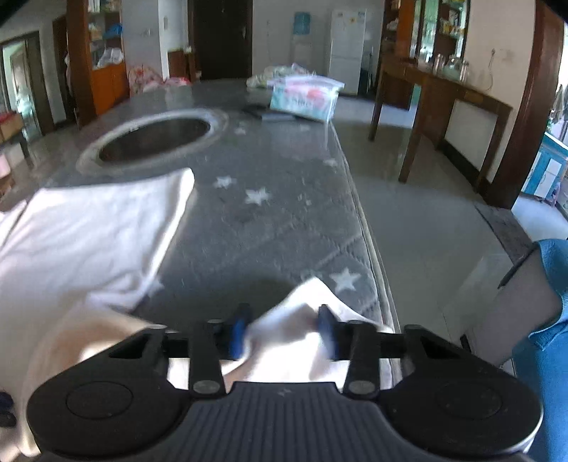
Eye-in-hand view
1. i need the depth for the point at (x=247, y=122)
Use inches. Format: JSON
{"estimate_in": 18.3}
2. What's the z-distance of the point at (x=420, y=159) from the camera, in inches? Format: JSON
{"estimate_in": 79.2}
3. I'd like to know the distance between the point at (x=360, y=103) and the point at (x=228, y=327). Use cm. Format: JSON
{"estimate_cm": 387.7}
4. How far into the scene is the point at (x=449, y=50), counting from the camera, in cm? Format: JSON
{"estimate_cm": 180.6}
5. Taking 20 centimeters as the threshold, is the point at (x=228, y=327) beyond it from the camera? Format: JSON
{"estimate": false}
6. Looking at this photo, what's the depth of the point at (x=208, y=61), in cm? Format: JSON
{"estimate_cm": 350.9}
